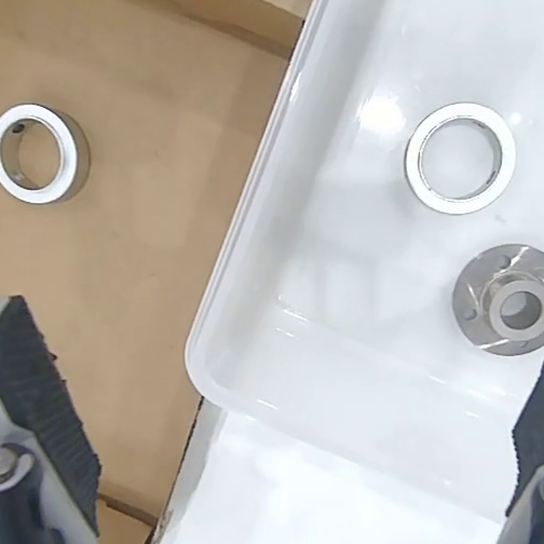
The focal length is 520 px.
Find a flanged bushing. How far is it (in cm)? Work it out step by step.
Pixel: (514, 300)
Endpoints: (486, 249), (536, 348)
Span in pixels = √((536 - 486)² + (348 - 249)²) = 111 px
Actual span ≈ 5.4 cm
Distance from the camera = focal length · actual span / span in pixels = 520 · 5.4 / 111 = 25.3 cm
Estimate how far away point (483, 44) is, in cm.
23.1
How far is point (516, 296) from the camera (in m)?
0.240
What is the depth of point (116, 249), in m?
0.284
